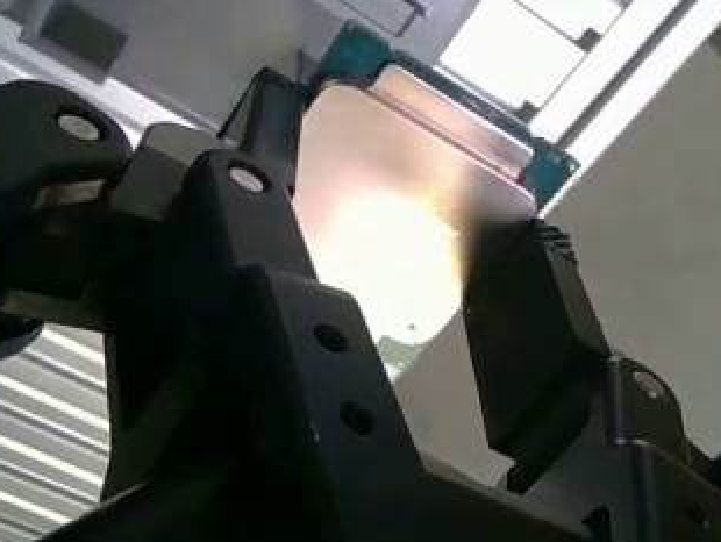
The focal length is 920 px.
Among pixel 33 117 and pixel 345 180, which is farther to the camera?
pixel 345 180

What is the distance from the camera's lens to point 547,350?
0.13 m

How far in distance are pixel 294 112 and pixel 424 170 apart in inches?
0.91

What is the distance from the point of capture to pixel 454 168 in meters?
0.14

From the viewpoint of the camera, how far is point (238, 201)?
10.3 cm

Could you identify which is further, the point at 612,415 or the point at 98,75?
the point at 98,75

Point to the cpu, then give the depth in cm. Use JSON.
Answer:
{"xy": [412, 208], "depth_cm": 14.7}

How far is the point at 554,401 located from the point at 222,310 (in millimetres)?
56

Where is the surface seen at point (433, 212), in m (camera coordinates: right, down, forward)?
(0.012, -0.009, 0.148)

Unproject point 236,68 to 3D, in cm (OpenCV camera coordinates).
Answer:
(-5.0, -8.1, 36.5)

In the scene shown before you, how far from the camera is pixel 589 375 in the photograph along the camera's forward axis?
0.412 feet

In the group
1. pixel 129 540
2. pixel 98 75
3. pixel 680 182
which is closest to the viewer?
pixel 129 540

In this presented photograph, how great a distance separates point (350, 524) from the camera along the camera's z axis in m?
0.07

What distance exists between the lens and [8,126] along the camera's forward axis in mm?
99

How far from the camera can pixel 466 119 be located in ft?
0.46

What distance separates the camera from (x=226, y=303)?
0.09m

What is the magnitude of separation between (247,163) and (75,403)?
39.5cm

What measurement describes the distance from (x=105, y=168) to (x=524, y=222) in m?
0.07
